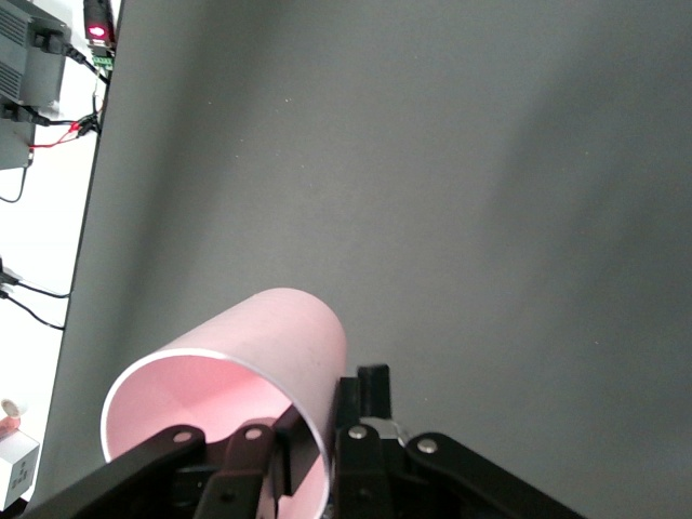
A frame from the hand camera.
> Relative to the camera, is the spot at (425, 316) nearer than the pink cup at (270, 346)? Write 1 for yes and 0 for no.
0
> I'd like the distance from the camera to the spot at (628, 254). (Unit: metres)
The spot at (628, 254) sits 0.479 metres from the camera.
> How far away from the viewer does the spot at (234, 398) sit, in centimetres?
From where the picture was taken, the spot at (234, 398) is about 20.9 centimetres away.
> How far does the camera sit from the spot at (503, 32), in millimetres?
Relative to the camera, the spot at (503, 32) sits at a depth of 438 millimetres.
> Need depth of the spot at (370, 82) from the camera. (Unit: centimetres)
From the viewpoint of this photo, the spot at (370, 82) is 48.4 centimetres away.
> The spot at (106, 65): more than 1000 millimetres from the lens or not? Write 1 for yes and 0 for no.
0
